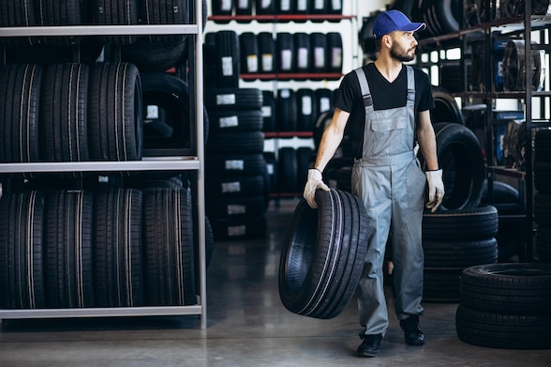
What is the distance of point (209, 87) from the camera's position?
33.4 feet

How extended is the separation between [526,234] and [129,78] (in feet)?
10.6

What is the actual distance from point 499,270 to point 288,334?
130cm

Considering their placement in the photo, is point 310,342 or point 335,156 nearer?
point 310,342

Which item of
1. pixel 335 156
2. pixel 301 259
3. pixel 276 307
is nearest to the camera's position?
pixel 301 259

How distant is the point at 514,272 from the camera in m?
5.60

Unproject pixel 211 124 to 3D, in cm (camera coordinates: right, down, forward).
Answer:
(-67, -61, 996)

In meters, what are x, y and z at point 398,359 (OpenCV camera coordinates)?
(0.64, 0.92, 4.98)

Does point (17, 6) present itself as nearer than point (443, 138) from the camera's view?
Yes

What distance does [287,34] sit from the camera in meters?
13.4

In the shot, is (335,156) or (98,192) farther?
(335,156)

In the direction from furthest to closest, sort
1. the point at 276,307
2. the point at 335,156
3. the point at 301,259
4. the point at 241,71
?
the point at 241,71
the point at 335,156
the point at 276,307
the point at 301,259

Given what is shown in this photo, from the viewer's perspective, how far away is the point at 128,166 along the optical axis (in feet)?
18.5

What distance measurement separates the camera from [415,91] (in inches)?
204

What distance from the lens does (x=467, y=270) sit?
17.9 ft

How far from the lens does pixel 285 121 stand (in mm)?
13424

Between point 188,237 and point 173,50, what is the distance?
151 cm

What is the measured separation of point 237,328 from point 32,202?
4.75ft

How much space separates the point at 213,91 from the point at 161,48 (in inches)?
132

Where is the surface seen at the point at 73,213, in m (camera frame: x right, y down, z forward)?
(-1.20, 0.18, 5.67)

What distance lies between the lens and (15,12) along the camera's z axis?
18.5 feet

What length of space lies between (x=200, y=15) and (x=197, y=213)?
1.23m

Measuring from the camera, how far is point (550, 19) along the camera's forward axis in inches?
267
